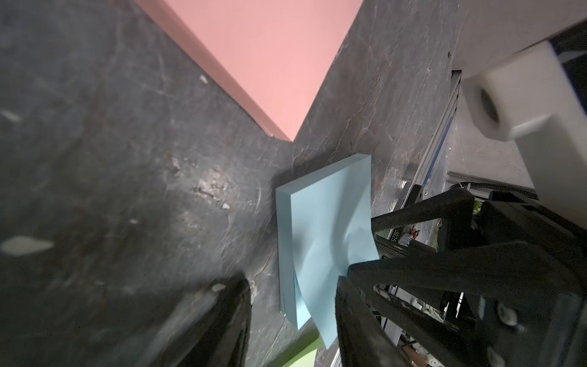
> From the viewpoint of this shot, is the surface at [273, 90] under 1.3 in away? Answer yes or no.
no
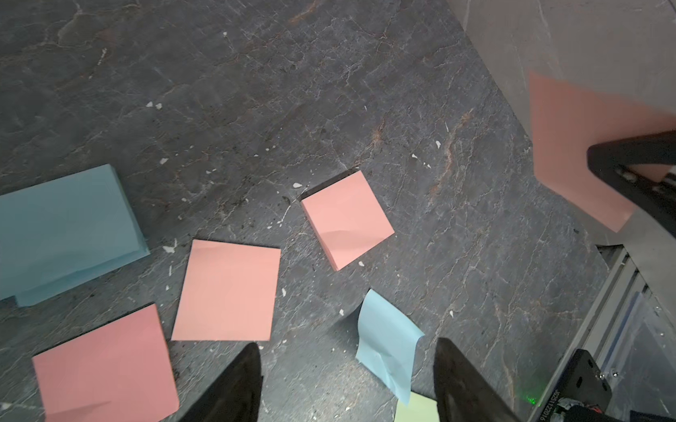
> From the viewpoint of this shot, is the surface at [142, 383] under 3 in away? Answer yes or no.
no
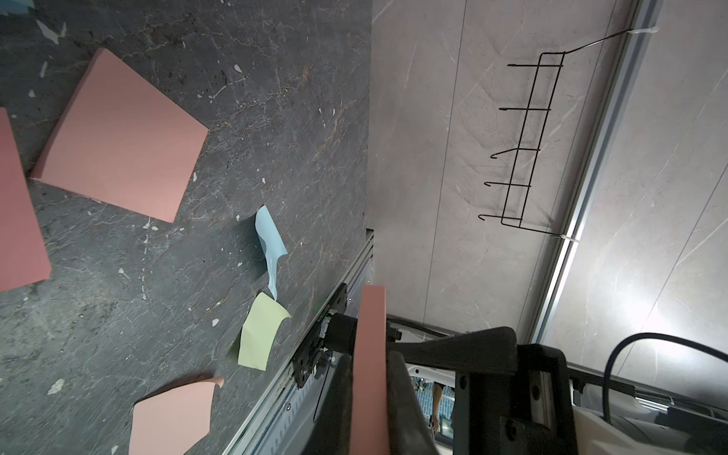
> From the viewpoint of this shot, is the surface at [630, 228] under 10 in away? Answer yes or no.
no
